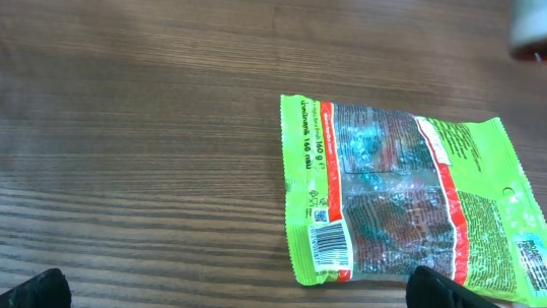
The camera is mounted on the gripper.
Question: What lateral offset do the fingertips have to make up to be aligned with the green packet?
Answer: Right 4.3 in

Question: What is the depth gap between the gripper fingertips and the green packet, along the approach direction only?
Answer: 4.4 in

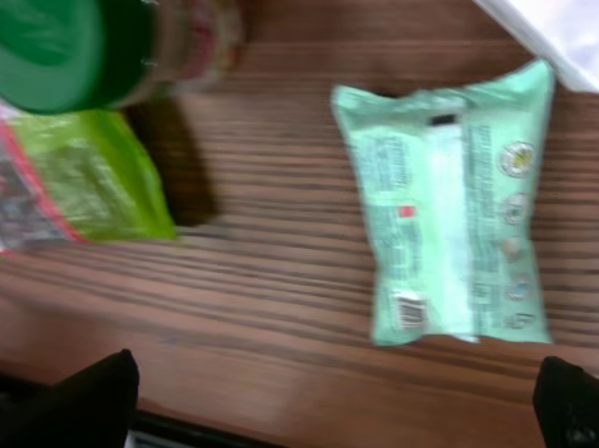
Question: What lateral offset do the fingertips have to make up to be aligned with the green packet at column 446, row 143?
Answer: Right 1.6 in

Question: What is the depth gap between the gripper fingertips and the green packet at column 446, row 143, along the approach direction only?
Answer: 3.1 in

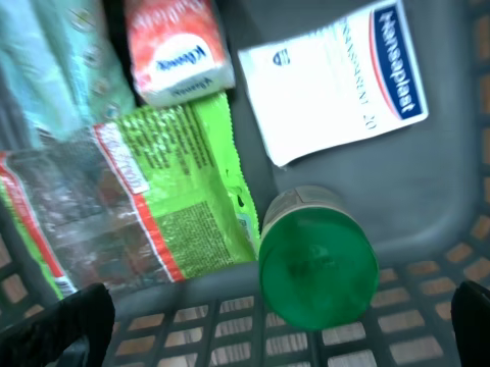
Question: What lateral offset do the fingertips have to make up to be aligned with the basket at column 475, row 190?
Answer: Right 5.5 in

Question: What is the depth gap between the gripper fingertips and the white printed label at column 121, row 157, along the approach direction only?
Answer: 5.1 in

